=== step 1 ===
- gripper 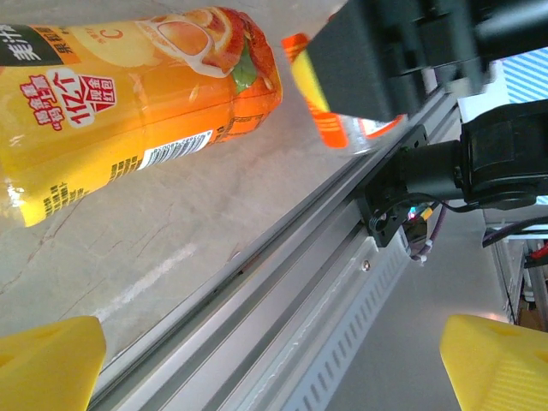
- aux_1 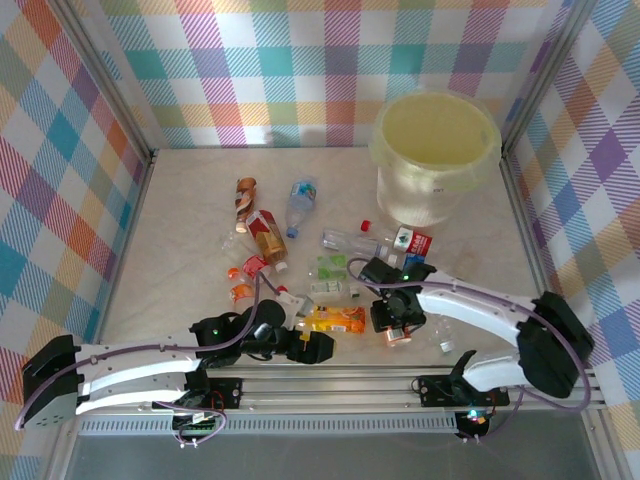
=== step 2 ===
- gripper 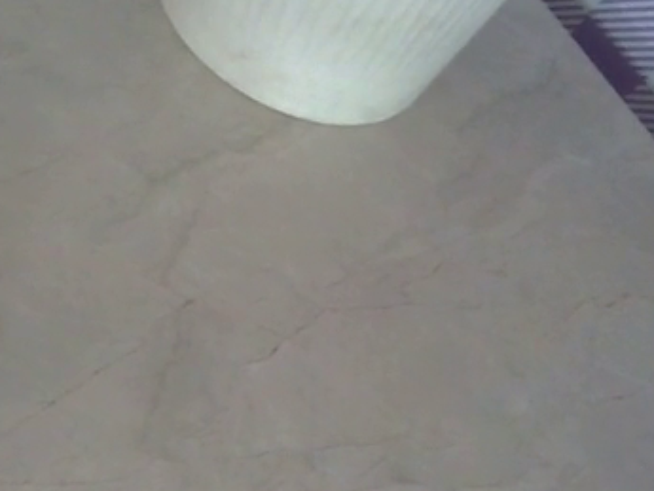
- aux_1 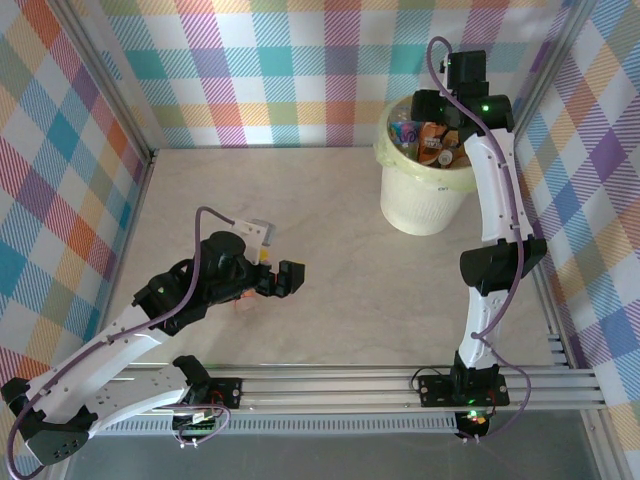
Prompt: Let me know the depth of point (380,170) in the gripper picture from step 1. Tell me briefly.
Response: The depth is 344 millimeters.

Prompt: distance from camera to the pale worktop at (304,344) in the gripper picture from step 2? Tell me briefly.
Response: That's 420 millimeters.

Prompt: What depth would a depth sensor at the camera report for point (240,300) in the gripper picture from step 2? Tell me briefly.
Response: It's about 416 millimeters away.

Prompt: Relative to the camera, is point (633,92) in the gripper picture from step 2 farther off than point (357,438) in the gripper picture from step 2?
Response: yes

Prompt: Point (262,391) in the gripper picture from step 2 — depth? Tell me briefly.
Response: It's 392 millimeters away.

